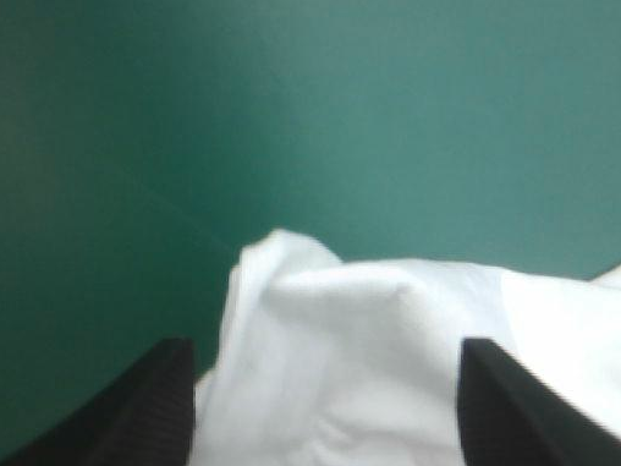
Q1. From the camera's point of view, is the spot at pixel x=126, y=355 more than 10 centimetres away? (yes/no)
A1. Yes.

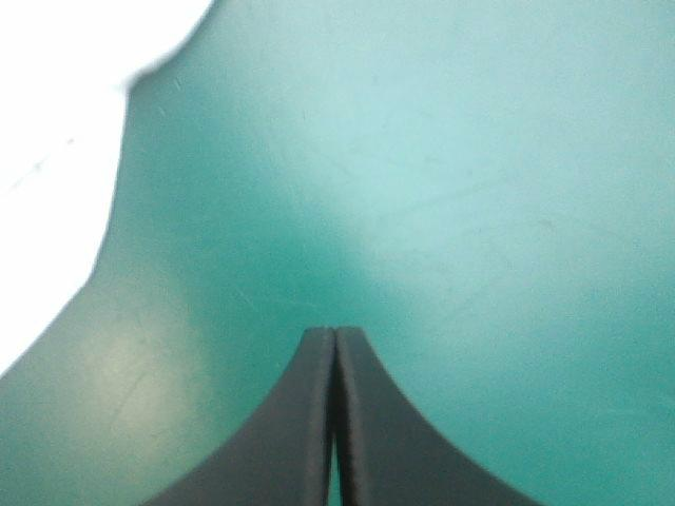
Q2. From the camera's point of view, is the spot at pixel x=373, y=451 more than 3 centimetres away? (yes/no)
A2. Yes.

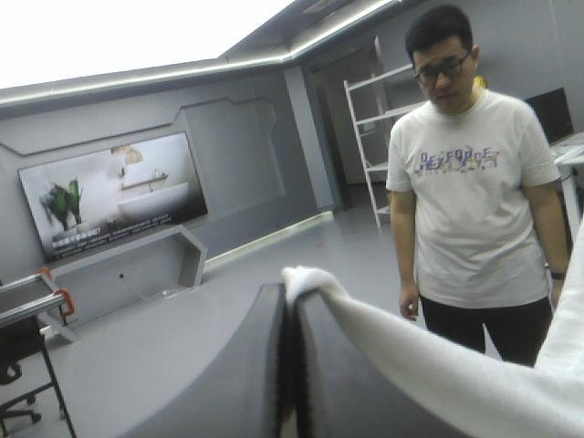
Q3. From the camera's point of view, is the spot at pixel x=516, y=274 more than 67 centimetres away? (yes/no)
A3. Yes.

